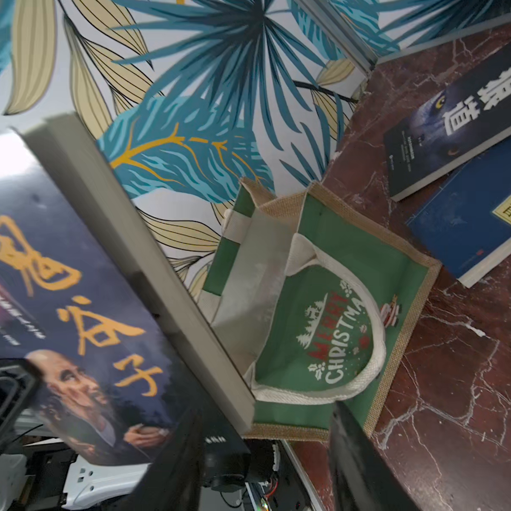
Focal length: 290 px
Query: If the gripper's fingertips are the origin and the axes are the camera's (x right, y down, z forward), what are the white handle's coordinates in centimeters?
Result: [4.0, -4.6, 18.0]
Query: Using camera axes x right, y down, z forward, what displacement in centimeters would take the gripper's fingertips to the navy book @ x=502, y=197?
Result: [28.7, -11.1, 25.0]
